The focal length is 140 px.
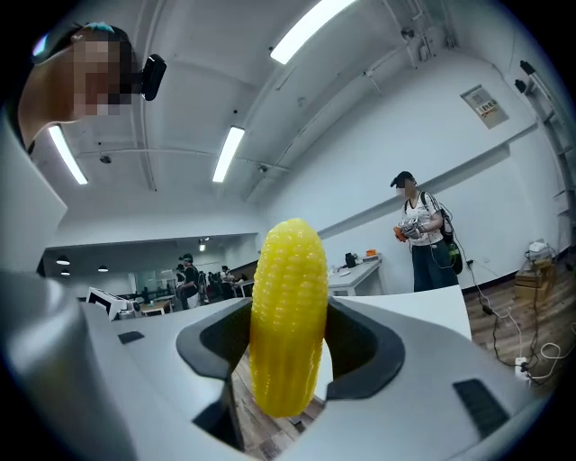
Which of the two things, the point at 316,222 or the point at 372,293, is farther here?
the point at 316,222

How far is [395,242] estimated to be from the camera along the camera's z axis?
5.051 feet

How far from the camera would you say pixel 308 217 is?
261.0 cm

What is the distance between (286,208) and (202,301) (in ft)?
8.369

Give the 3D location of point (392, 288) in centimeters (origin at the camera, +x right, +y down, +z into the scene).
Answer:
(147.0, 82.7, 156.7)

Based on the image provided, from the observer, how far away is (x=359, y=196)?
5.978ft

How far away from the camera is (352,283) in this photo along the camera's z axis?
3.642ft

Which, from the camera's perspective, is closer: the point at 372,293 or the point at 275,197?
the point at 372,293

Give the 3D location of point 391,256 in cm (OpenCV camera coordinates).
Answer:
(139.6, 35.5, 159.4)

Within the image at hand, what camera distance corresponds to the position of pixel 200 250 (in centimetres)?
504.7

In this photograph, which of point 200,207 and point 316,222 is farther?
point 200,207

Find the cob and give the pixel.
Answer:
[288, 315]

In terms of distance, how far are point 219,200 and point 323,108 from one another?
3.104 meters

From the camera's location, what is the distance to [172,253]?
14.838 ft

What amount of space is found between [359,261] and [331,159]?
1.705 metres

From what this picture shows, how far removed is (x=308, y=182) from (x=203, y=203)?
101.11 inches

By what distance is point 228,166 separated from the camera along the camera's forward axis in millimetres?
2010

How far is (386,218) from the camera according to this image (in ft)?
5.288
